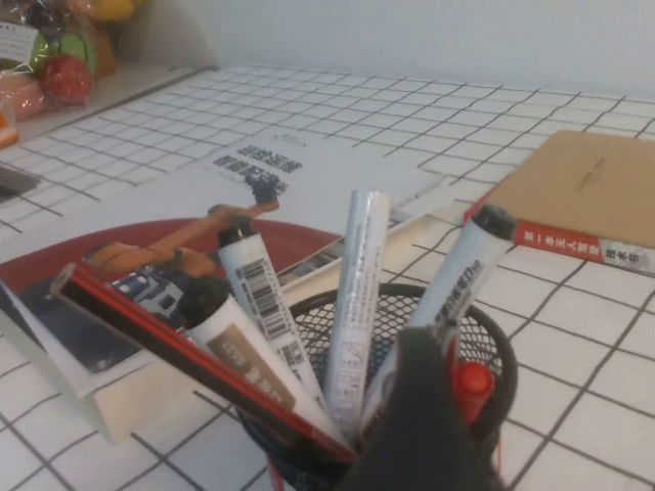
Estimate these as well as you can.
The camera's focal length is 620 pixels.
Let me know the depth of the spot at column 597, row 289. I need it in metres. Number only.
0.380

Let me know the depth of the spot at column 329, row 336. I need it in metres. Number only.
0.238

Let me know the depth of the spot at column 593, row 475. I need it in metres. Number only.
0.268

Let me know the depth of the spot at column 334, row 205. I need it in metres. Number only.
0.441

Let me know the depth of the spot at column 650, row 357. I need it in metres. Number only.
0.325

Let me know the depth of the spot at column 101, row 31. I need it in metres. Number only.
1.110

